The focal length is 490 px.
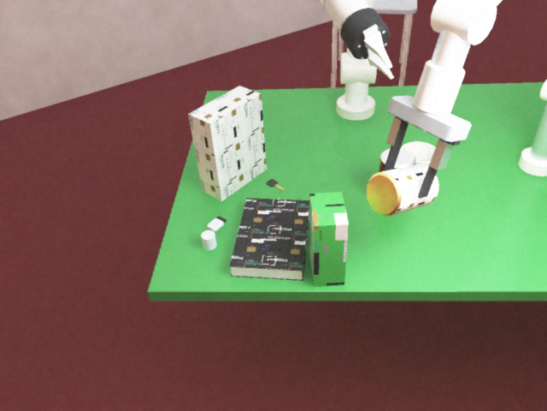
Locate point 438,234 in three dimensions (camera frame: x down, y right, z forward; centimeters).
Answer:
(5.9, 34.1, 102.0)

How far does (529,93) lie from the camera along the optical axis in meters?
1.444

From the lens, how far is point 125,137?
2562mm

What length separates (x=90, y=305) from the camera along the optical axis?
172.6cm

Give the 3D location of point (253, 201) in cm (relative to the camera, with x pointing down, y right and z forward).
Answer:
(-0.8, -4.4, 108.6)

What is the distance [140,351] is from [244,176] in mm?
758

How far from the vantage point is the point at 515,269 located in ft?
3.079

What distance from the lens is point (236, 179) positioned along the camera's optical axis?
1.143m

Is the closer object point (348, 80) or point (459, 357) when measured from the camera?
point (348, 80)

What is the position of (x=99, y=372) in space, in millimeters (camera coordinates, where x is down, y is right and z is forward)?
(512, -536, 1524)

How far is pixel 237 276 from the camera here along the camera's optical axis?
95.8 centimetres

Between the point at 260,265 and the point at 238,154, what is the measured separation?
0.293 metres

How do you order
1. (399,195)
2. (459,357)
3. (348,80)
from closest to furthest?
(399,195) < (348,80) < (459,357)

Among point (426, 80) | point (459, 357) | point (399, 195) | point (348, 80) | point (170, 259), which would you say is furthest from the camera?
point (459, 357)

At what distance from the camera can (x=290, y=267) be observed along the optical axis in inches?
36.69

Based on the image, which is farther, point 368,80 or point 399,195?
point 368,80

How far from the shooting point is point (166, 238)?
1.051m

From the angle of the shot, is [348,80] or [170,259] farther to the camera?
[348,80]

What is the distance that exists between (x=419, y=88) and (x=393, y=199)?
178 mm

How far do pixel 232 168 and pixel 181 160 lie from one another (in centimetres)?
131.5

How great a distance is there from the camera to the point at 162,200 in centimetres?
214.9

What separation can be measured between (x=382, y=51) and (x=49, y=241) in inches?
65.07

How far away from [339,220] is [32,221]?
1685 millimetres
